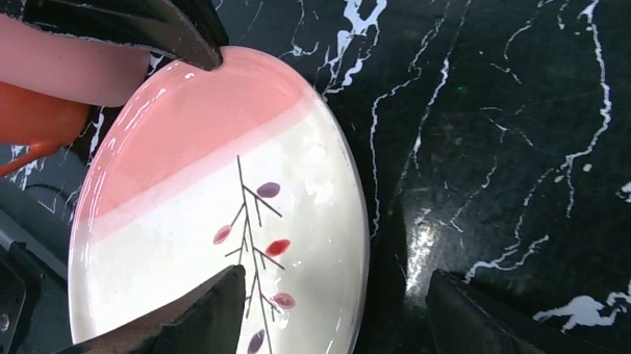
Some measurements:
To grab the pink-and-cream plate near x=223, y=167, do I steer left or right?
Answer:
left
Tool tip moves 10 centimetres along its heading. Still short of the pink-and-cream plate afterwards?
Answer:
no
